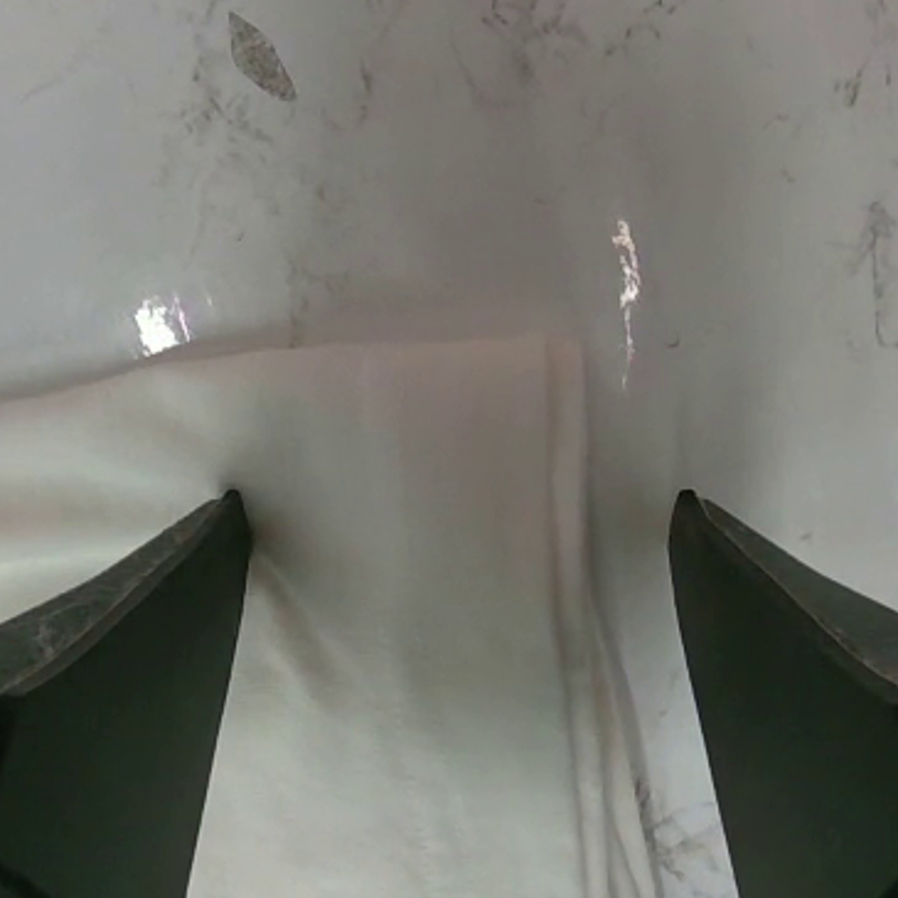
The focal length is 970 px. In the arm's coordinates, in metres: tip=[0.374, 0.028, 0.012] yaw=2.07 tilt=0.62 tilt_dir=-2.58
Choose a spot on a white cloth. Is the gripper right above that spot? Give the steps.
White cloth: pixel (419, 813)
Going straight down, the gripper lands at: (456, 516)
Gap right in the picture ~ -0.007 m
Gap up in the picture ~ -0.057 m
Picture right, in the arm's axes = (cos(yaw), sin(yaw)) = (cos(2.07), sin(2.07)) = (-0.479, 0.878)
Picture up, in the arm's axes = (-sin(yaw), cos(yaw)) = (-0.878, -0.479)
Move = gap right * picture right + gap up * picture up = -0.007 * (-0.479, 0.878) + (-0.057) * (-0.878, -0.479) = (0.053, 0.021) m
New position = tip + move = (0.374, 0.028) + (0.053, 0.021) = (0.427, 0.049) m
Distance to move = sqrt(0.053**2 + 0.021**2) = 0.057 m
Lined up (within 0.02 m)? 0.057 >= 0.02, so no
